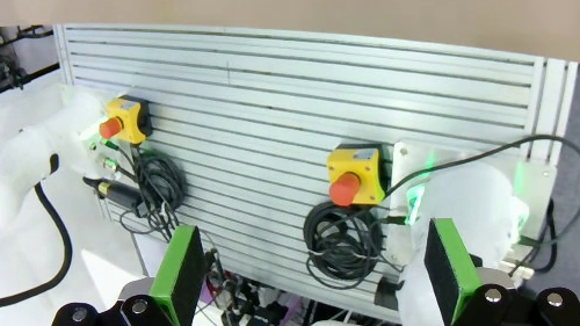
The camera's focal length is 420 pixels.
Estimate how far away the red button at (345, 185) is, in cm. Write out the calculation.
Real size ≈ 4.8 cm
Edge pixels: (336, 203), (352, 173)
Size in the image = √((352 - 336)² + (203 - 173)²) = 34 px
Distance from the camera = focal length · real size / size in the image = 420 · 4.8 / 34 = 59.3 cm
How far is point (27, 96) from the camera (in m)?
0.962
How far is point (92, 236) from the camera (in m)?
1.112
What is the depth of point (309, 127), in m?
0.675
